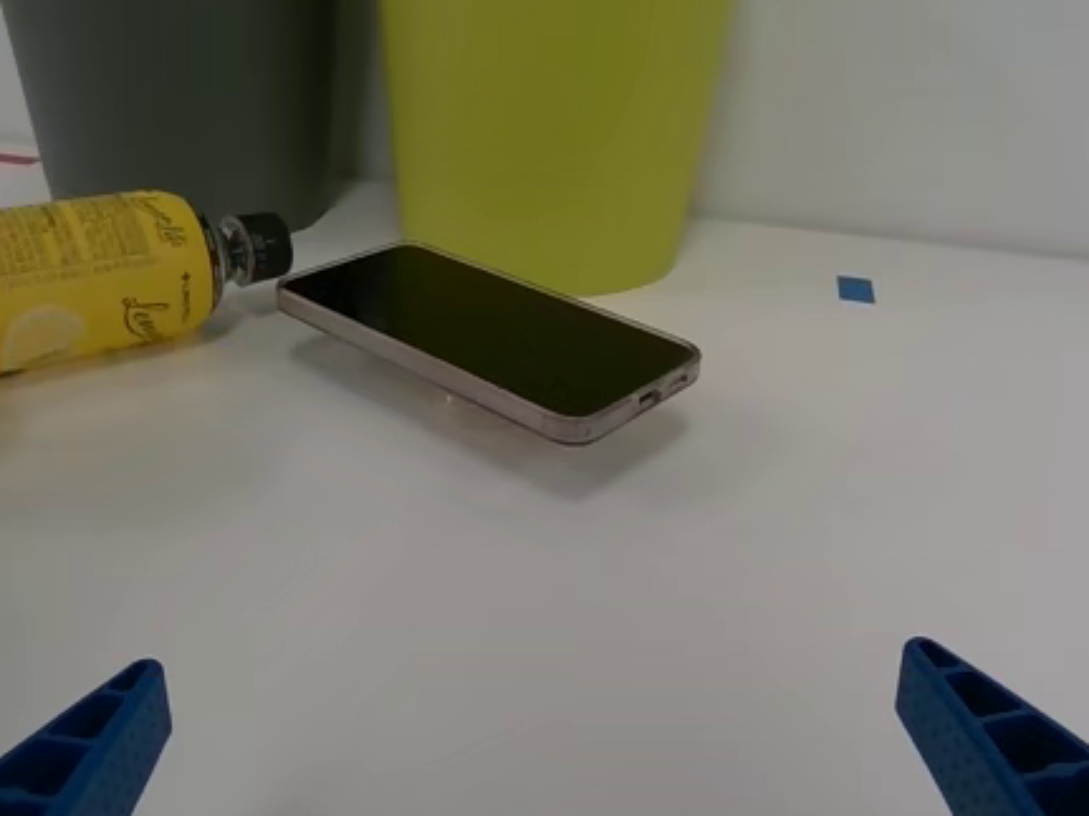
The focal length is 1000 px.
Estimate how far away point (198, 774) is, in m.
0.233
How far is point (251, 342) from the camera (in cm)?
44.4
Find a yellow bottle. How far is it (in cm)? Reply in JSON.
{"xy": [13, 291], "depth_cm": 37.2}
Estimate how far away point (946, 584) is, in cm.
31.5
